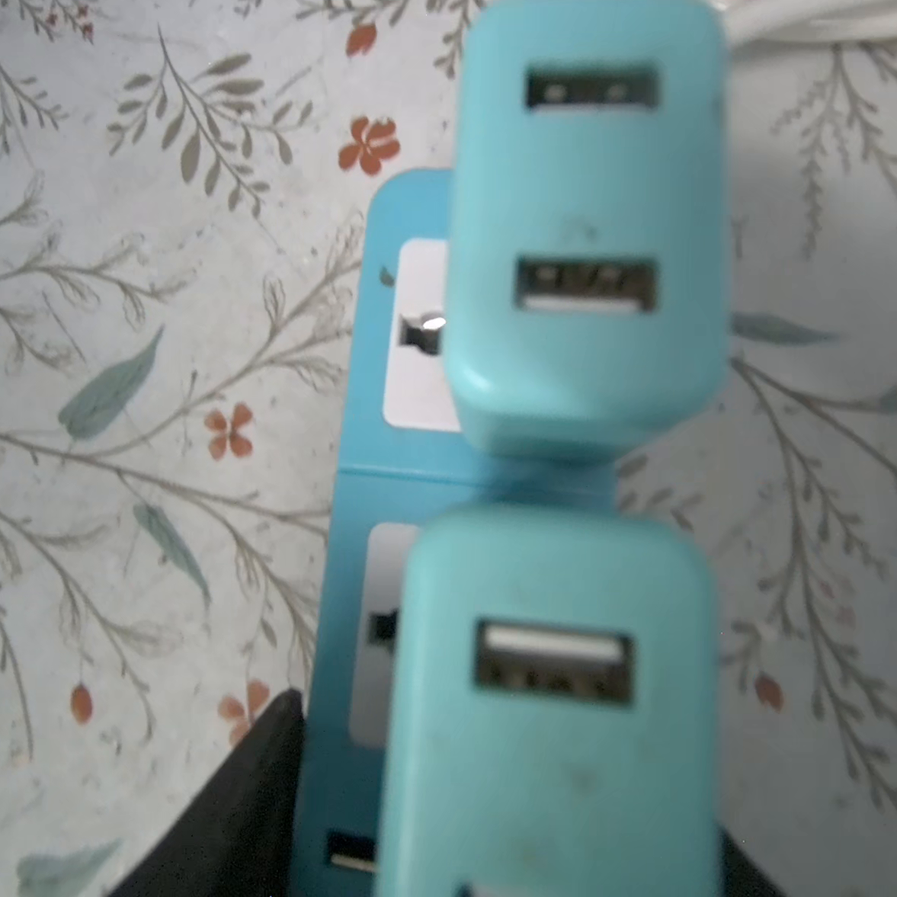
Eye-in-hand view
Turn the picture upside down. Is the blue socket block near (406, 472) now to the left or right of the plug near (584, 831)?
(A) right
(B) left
(A)
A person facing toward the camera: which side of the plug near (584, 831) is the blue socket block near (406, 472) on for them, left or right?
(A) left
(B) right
(B)
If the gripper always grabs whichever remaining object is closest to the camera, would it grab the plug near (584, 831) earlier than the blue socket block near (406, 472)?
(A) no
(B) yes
(B)
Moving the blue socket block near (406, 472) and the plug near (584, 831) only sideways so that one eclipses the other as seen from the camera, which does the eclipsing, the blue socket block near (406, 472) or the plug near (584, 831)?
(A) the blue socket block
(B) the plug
(B)
